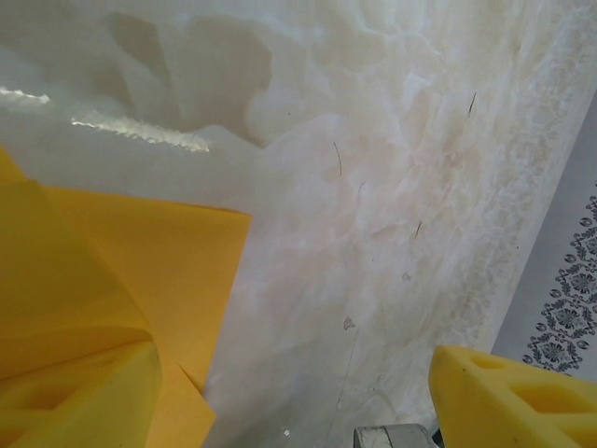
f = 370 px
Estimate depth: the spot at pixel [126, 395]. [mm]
Depth: 77 mm.

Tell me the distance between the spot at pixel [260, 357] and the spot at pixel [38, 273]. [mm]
About 83 mm, straight-line.

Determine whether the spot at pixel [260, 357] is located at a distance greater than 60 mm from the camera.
Yes.

